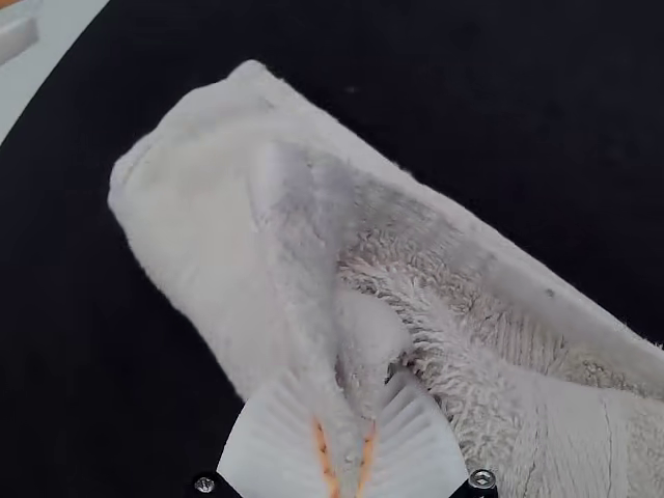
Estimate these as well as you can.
Question: Check whether the distance from the camera to the spot at <579, 67> is below 3.5 inches. Answer yes or no.
Answer: No

Question: camera to the spot at <10, 148> distance pls
(in inches)
Answer: 14.3 inches

Question: Please report the distance between the lens and the spot at <59, 52>. (in inches)
Answer: 14.6 inches

Question: Please report the distance between the lens and the spot at <332, 103>. (in inches)
Answer: 9.5 inches

Question: Length of the straight line joining the spot at <45, 64> and the spot at <87, 376>, in inches?
Answer: 10.8 inches

